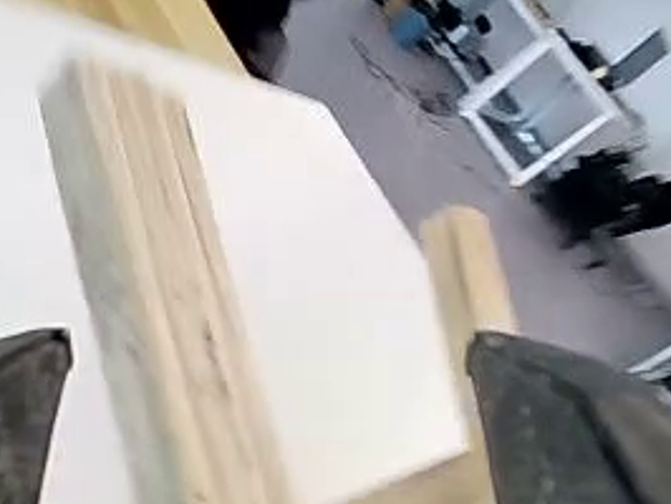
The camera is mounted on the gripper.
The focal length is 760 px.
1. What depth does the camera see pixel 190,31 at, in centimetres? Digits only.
75.5
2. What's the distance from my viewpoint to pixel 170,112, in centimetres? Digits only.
16.7
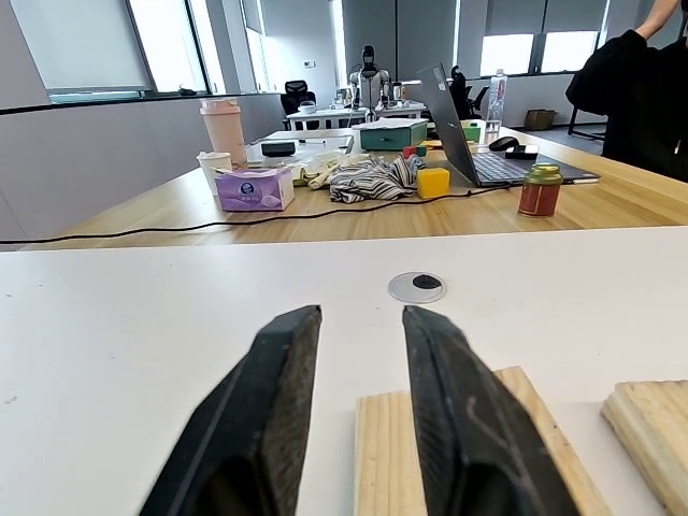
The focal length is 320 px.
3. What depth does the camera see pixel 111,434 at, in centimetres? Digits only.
20.5
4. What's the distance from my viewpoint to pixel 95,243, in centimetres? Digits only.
52.3
